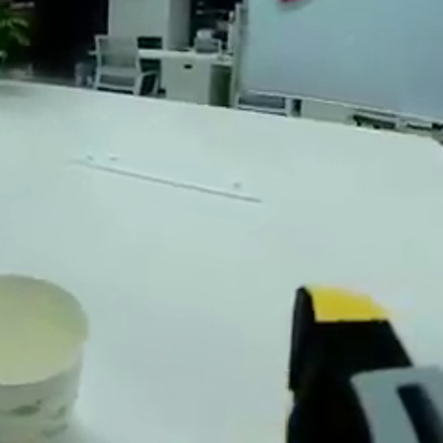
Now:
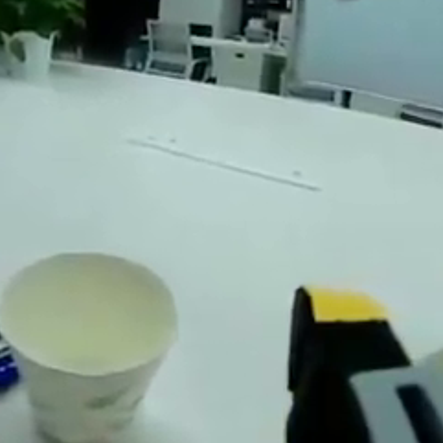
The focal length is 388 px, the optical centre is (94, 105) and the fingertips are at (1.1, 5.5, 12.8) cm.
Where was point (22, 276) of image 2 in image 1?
out of view
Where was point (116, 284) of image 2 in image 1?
[29, 303]
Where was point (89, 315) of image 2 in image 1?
[8, 331]
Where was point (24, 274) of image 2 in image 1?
out of view
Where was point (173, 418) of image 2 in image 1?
[107, 425]
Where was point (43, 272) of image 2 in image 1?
out of view
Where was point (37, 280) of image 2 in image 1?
out of view
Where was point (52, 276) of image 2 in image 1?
out of view
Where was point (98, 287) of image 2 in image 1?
[12, 306]
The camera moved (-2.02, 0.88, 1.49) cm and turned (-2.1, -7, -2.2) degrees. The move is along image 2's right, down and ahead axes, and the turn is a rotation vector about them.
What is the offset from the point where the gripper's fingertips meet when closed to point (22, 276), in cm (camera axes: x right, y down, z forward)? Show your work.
In image 1: out of view, so can't triangulate
Estimated depth ~ 15.4 cm
Right of the camera ~ -3.1 cm
Down from the camera ~ 7.4 cm
From the fingertips = (right, down, depth) - fingertips = (-3.1, 7.4, 15.4) - (1.1, 5.5, 12.8) = (-4.2, 1.9, 2.6) cm
Is that point where the fingertips would close? no
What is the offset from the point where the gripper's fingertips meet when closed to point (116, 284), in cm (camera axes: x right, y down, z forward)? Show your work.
In image 1: (29, 303)
Lens distortion: too large to triangulate
Estimated depth ~ 15.9 cm
Right of the camera ~ 0.9 cm
Down from the camera ~ 8.0 cm
From the fingertips = (right, down, depth) - fingertips = (0.9, 8.0, 15.9) - (1.1, 5.5, 12.8) = (-0.2, 2.5, 3.1) cm
Is that point where the fingertips would close? no
